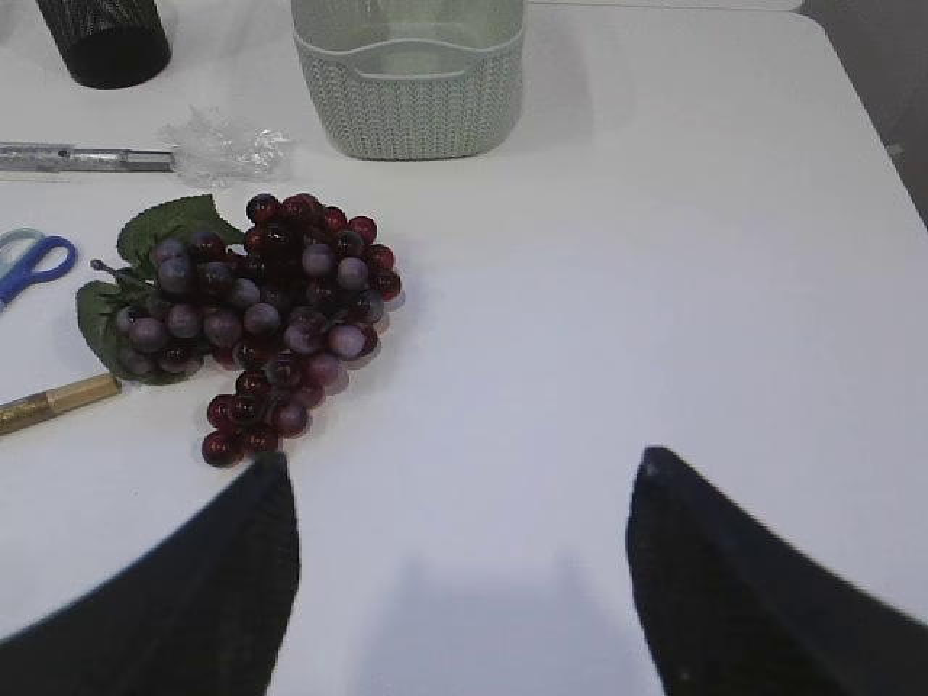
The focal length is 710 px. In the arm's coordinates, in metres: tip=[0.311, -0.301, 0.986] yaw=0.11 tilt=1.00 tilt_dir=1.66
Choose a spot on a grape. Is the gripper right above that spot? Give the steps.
Grape: pixel (221, 326)
Going straight down, the gripper lands at: (435, 660)
Gap right in the image ~ -0.111 m
Gap up in the image ~ 0.155 m
Image right, in the arm's axes = (cos(yaw), sin(yaw)) = (cos(0.11), sin(0.11)) = (0.994, 0.110)
Image up, in the arm's axes = (-sin(yaw), cos(yaw)) = (-0.110, 0.994)
Move = gap right * image right + gap up * image up = -0.111 * (0.994, 0.110) + 0.155 * (-0.110, 0.994) = (-0.127, 0.142) m
Target = tip + move = (0.311, -0.301) + (-0.127, 0.142) = (0.184, -0.159) m
Length of the move = sqrt((-0.127)**2 + 0.142**2) = 0.191 m
Lined up (within 0.02 m)? 0.191 >= 0.02, so no
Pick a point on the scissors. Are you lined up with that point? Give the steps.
Scissors: pixel (18, 264)
Going straight down, the gripper lands at: (435, 660)
Gap right in the image ~ -0.254 m
Gap up in the image ~ 0.228 m
Image right, in the arm's axes = (cos(yaw), sin(yaw)) = (cos(0.11), sin(0.11)) = (0.994, 0.110)
Image up, in the arm's axes = (-sin(yaw), cos(yaw)) = (-0.110, 0.994)
Move = gap right * image right + gap up * image up = -0.254 * (0.994, 0.110) + 0.228 * (-0.110, 0.994) = (-0.278, 0.199) m
Target = tip + move = (0.311, -0.301) + (-0.278, 0.199) = (0.033, -0.102) m
Length of the move = sqrt((-0.278)**2 + 0.199**2) = 0.342 m
Lined up (within 0.02 m)? 0.342 >= 0.02, so no
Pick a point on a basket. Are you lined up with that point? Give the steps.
Basket: pixel (411, 79)
Going straight down, the gripper lands at: (435, 660)
Gap right in the image ~ -0.016 m
Gap up in the image ~ 0.323 m
Image right, in the arm's axes = (cos(yaw), sin(yaw)) = (cos(0.11), sin(0.11)) = (0.994, 0.110)
Image up, in the arm's axes = (-sin(yaw), cos(yaw)) = (-0.110, 0.994)
Move = gap right * image right + gap up * image up = -0.016 * (0.994, 0.110) + 0.323 * (-0.110, 0.994) = (-0.051, 0.319) m
Target = tip + move = (0.311, -0.301) + (-0.051, 0.319) = (0.260, 0.018) m
Length of the move = sqrt((-0.051)**2 + 0.319**2) = 0.323 m
Lined up (within 0.02 m)? 0.323 >= 0.02, so no
